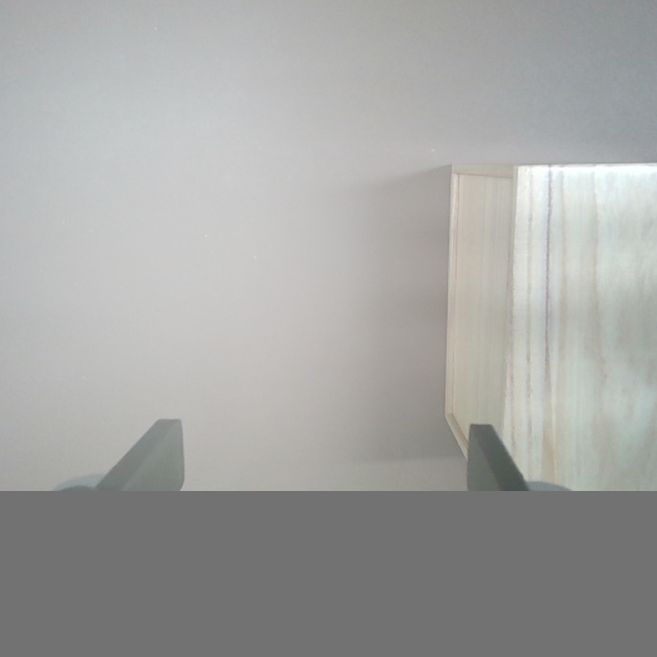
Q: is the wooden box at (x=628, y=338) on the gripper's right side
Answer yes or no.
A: Yes.
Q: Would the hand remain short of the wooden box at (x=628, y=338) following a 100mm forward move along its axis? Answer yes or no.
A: Yes.
